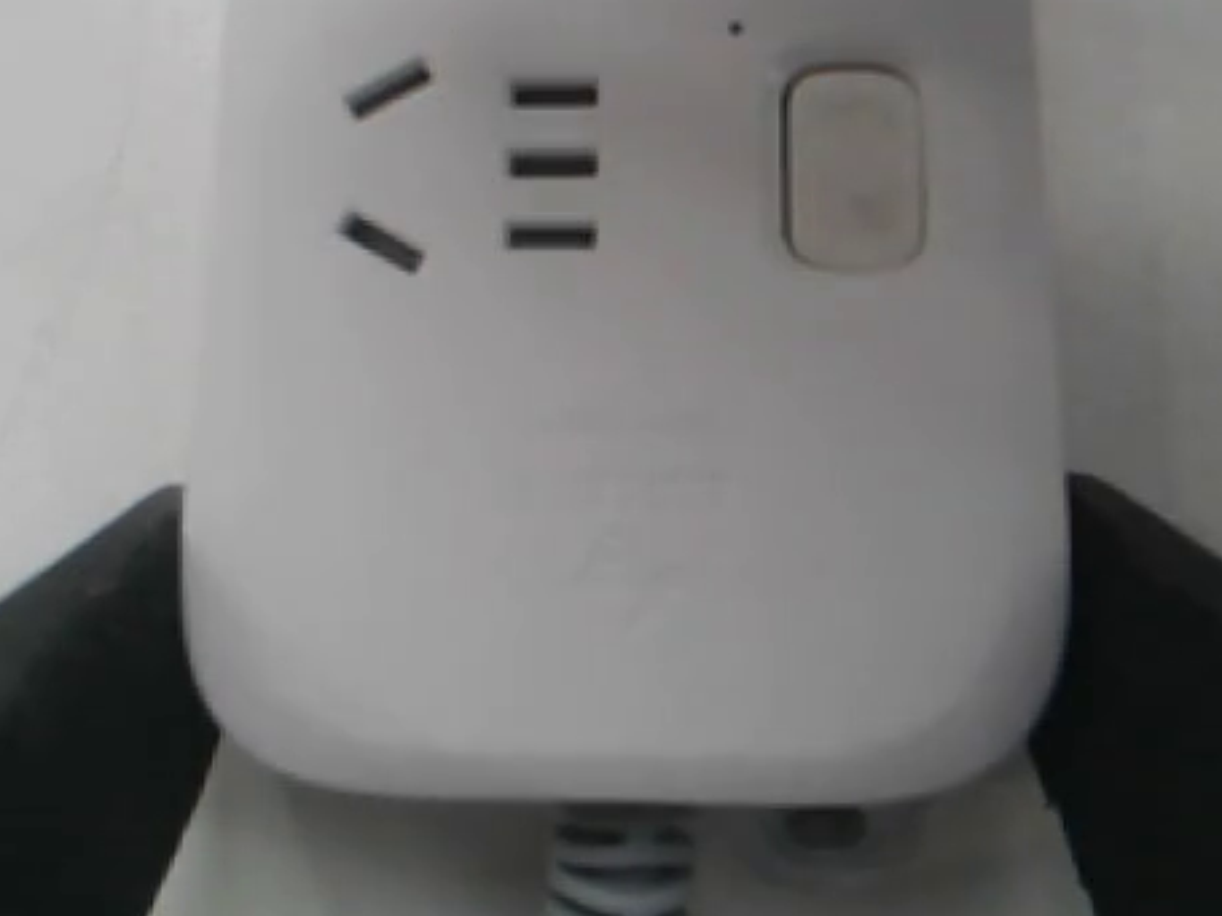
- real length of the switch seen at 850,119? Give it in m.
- About 0.017 meters.
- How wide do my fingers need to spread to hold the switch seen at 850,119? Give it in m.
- About 0.011 meters.
